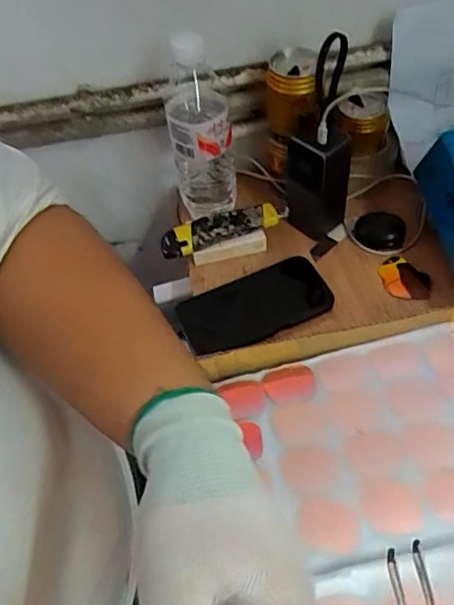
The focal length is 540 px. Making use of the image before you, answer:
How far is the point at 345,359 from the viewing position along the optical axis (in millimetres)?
532

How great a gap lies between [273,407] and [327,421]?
0.05 metres

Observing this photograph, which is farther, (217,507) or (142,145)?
(142,145)

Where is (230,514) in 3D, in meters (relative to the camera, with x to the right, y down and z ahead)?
(0.002, 0.091, 0.232)

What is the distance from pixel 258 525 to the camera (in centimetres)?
23.2

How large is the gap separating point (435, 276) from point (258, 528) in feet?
1.47

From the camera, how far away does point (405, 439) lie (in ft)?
1.56

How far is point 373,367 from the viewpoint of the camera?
1.723 feet

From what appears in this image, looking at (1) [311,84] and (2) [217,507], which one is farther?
(1) [311,84]

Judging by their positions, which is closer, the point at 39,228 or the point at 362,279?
the point at 39,228

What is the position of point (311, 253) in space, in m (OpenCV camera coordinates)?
(0.103, -0.060, 0.648)

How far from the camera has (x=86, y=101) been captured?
614mm

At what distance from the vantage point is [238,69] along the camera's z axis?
62.4cm

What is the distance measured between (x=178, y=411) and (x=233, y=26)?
492 mm

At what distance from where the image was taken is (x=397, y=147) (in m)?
0.69

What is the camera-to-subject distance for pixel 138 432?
0.27 metres

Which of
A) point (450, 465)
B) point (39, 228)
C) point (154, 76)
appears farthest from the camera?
point (154, 76)

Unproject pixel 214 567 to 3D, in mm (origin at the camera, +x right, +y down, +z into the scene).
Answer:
(-5, 107, 217)

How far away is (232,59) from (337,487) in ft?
1.58

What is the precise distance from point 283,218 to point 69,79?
11.83 inches

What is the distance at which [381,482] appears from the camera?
0.46 metres

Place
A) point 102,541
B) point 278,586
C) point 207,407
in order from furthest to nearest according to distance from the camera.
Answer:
point 102,541 > point 207,407 > point 278,586

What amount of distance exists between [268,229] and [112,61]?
0.27 meters
